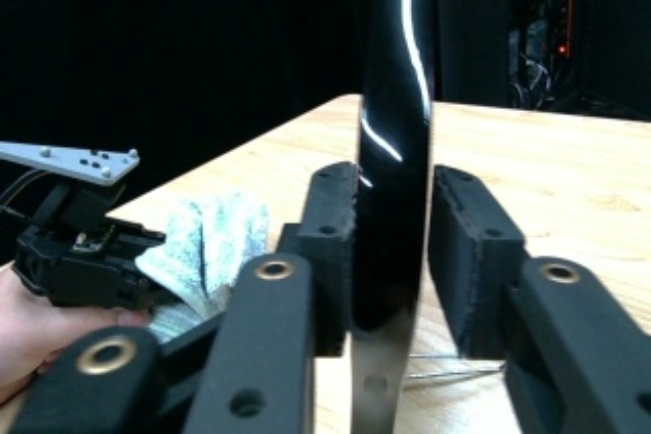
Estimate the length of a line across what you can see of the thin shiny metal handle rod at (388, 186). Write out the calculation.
Real span ≈ 1.3 cm
Endpoints: (360, 185), (429, 189)
Span in the image = √((429 - 360)² + (189 - 185)²) = 69 px
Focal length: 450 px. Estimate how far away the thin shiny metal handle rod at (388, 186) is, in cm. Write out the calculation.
Distance = focal length · real span / span in the image = 450 · 1.3 / 69 = 8.5 cm
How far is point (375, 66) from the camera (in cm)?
8.5
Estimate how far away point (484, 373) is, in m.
0.253
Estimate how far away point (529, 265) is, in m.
0.075
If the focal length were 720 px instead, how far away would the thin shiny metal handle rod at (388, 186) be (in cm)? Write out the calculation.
Distance = focal length · real span / span in the image = 720 · 1.3 / 69 = 13.6 cm
